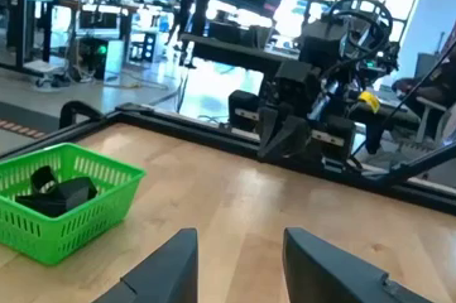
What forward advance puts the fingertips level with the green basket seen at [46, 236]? 22.5 centimeters.
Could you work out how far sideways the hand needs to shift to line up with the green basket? Left by 15.0 centimeters.
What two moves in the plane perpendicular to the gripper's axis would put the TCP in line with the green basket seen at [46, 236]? Left by 15.0 centimeters; down by 11.3 centimeters.
